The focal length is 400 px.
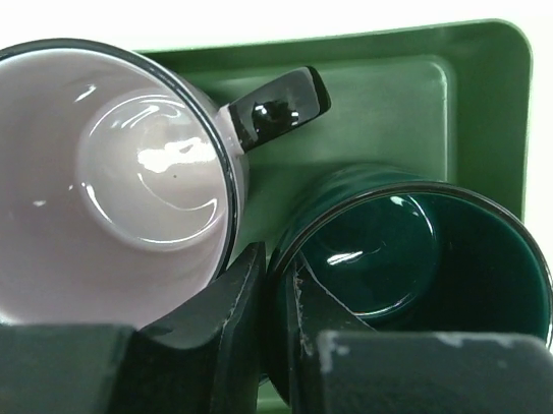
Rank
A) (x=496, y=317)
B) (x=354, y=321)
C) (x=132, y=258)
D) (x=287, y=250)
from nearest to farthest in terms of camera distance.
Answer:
(x=354, y=321)
(x=287, y=250)
(x=496, y=317)
(x=132, y=258)

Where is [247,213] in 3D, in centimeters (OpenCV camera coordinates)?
(-1.4, 0.3, 19.7)

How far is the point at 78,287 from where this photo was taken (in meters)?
0.14

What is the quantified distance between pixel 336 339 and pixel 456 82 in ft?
0.57

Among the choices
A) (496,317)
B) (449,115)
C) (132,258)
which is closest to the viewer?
(496,317)

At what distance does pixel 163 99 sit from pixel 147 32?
0.132 ft

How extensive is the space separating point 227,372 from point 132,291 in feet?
0.31

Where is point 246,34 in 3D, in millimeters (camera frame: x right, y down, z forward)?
(-13, -79, 184)

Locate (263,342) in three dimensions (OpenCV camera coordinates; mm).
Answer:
(-4, 39, 115)

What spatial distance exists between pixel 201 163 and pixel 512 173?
4.95 inches

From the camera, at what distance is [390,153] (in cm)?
19.0

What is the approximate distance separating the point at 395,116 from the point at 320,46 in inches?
2.68

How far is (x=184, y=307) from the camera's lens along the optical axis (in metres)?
0.09

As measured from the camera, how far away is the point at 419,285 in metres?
0.18

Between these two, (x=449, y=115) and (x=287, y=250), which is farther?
(x=449, y=115)

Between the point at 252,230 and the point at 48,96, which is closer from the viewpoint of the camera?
the point at 48,96

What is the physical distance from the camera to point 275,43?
0.13 m

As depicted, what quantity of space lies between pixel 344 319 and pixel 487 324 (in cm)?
8.5

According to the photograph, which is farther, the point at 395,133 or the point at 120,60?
the point at 395,133

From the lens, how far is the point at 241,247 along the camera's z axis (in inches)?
7.90

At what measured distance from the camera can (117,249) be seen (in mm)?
163

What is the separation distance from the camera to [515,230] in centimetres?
11.3

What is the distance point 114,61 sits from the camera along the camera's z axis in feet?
0.34
